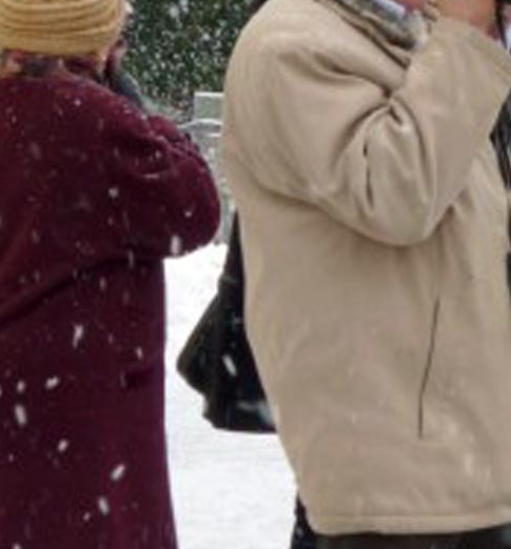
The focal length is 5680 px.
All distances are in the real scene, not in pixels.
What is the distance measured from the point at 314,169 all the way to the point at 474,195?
0.41m

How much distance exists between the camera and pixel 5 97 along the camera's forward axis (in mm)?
9969

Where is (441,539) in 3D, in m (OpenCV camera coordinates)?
(0.27, 0.38, 8.08)

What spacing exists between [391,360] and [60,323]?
1.95 meters

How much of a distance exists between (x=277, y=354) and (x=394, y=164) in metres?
0.52

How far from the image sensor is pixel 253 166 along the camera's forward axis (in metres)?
8.13

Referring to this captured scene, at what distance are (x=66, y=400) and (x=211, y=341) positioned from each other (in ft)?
1.80

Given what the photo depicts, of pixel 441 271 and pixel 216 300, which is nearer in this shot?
pixel 441 271

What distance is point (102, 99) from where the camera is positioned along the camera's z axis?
9.90 m

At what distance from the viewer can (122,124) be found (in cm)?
985

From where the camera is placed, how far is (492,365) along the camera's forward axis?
8.13 metres

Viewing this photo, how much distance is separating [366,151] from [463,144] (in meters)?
0.13

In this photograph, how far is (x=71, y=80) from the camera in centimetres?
997

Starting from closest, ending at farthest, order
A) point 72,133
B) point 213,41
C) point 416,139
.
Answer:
1. point 416,139
2. point 72,133
3. point 213,41

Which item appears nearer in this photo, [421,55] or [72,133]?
[421,55]

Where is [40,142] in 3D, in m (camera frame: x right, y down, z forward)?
(-0.37, -0.23, 9.87)

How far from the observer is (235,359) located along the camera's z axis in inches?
407

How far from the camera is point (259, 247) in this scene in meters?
8.20

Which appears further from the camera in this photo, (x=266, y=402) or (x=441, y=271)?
(x=266, y=402)

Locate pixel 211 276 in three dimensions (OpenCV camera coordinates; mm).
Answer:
(-242, 9, 31090)

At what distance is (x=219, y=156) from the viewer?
335 inches

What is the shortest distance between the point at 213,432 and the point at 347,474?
44.5 ft

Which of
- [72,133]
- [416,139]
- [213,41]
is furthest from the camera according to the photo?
[213,41]
